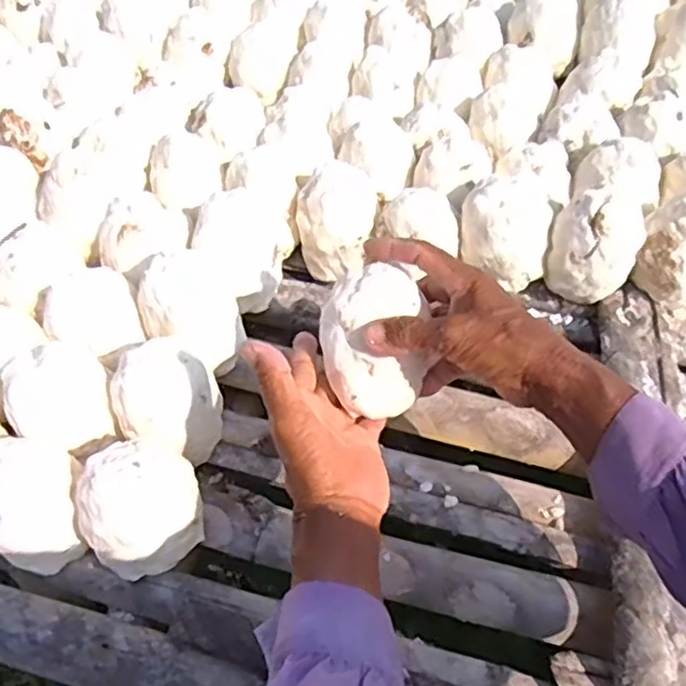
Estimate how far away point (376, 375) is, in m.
0.445
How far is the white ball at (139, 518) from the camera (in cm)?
49.3
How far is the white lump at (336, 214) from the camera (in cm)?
67.3
